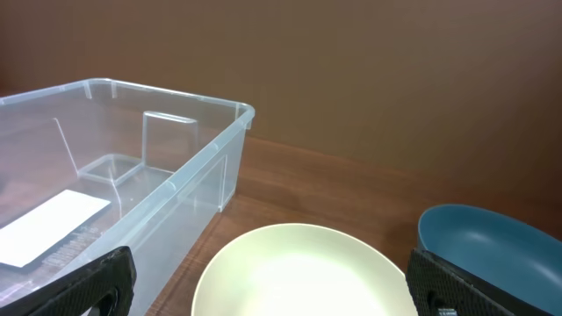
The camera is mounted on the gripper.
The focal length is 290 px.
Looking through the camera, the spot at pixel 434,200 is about 19.8 inches away.
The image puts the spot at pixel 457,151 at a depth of 21.9 inches.
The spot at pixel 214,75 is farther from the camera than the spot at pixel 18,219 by 11.1 inches.
